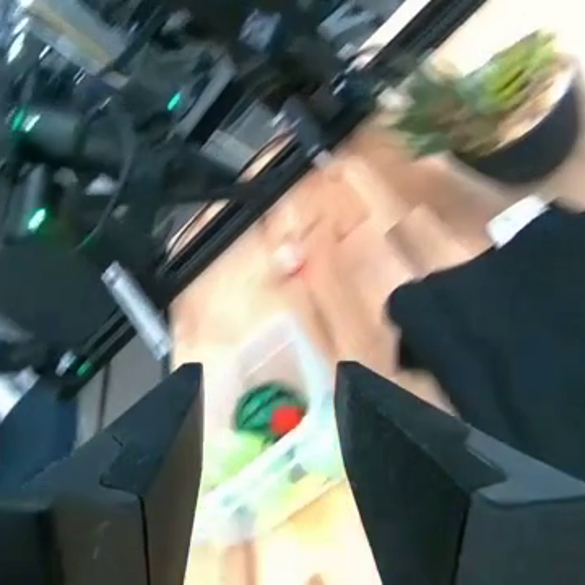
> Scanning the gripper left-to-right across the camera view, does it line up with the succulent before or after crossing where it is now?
after
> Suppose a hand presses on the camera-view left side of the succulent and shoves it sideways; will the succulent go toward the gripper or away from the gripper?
away from the gripper
